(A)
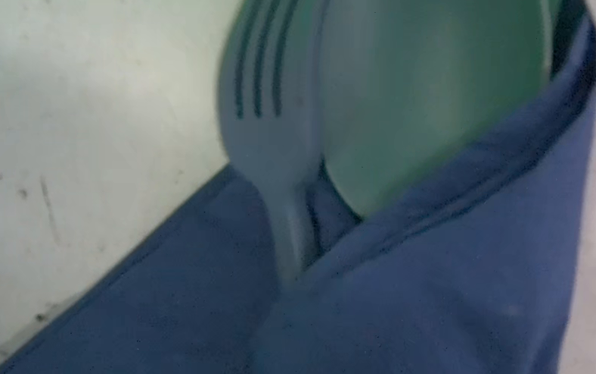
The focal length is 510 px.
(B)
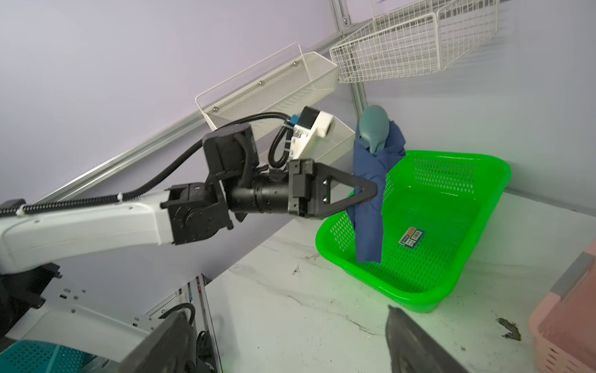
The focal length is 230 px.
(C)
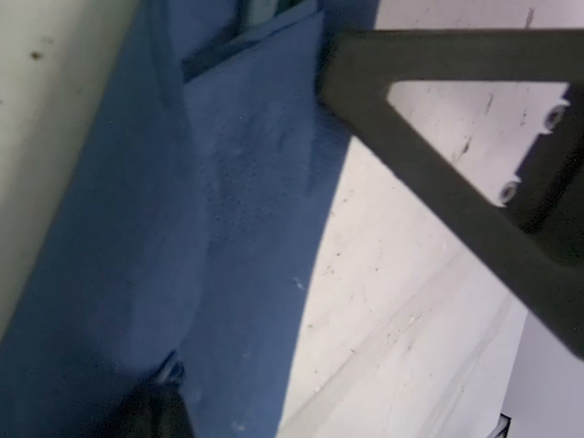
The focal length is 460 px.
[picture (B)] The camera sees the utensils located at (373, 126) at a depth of 30.6cm.
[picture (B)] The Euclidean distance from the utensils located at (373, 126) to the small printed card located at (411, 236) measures 34.0cm.
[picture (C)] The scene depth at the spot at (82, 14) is 7.2cm.
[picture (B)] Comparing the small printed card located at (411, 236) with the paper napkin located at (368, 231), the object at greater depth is the small printed card.
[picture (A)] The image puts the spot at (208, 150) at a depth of 10.3cm.
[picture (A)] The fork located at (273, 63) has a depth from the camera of 8.6cm.
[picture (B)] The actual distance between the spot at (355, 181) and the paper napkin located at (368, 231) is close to 6.0cm.
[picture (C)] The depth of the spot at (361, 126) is 11.8cm.
